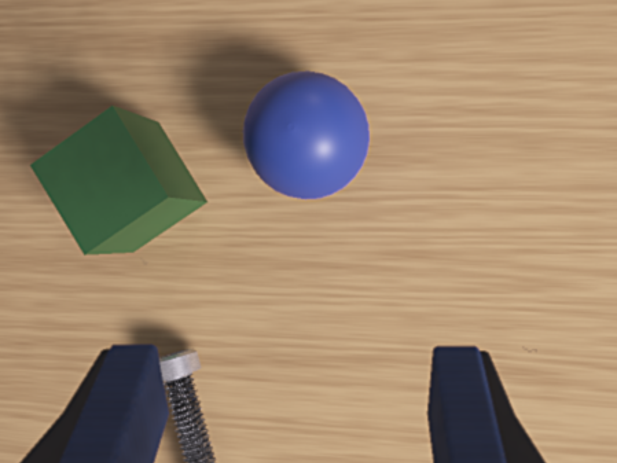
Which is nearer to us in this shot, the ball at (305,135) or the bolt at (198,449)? the ball
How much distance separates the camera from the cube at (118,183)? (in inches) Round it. 10 in
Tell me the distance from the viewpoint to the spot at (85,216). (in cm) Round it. 25 cm
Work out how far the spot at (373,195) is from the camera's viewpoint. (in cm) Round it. 27 cm
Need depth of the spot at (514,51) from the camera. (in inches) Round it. 10 in
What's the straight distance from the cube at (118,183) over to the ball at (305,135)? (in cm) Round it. 7 cm
